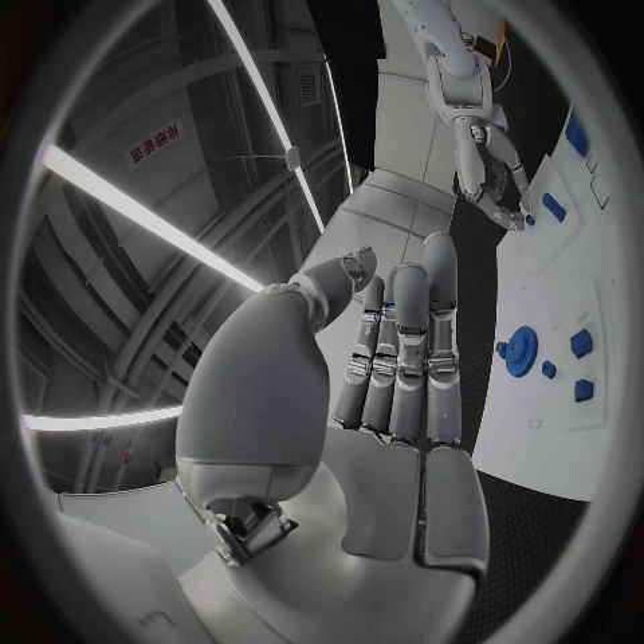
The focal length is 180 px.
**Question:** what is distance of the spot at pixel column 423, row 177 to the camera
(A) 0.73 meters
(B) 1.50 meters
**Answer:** B

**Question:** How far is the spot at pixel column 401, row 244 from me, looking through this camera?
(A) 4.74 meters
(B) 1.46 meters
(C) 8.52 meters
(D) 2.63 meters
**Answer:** B

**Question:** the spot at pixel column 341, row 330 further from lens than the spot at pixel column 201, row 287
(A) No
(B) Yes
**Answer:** A

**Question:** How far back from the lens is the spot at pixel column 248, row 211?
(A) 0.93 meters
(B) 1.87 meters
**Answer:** B

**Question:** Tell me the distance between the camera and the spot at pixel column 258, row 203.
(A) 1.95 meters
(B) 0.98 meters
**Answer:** A

